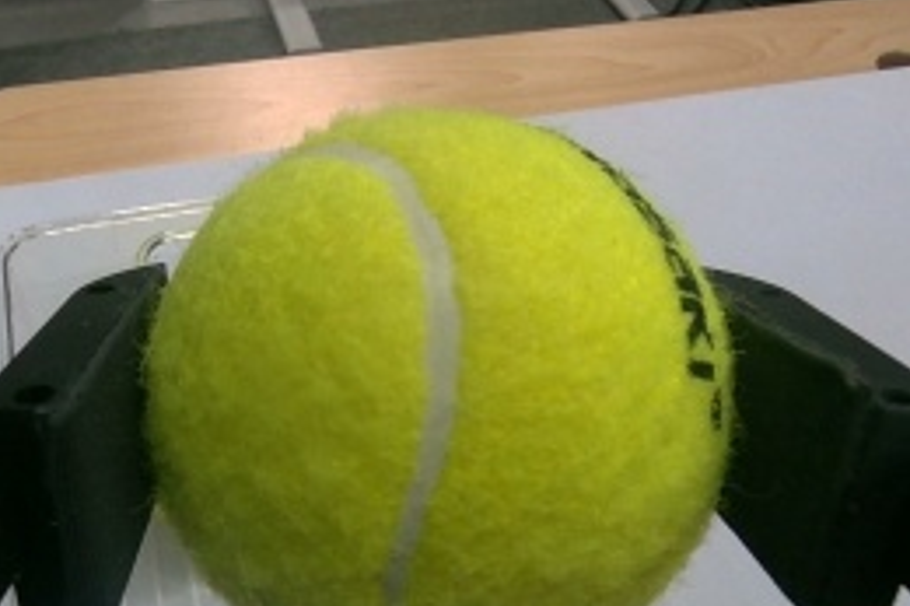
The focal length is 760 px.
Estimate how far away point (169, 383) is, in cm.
8.8
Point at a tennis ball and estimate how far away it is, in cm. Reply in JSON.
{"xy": [439, 341], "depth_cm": 7.3}
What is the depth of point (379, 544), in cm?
7.7
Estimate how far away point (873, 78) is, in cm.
42.4
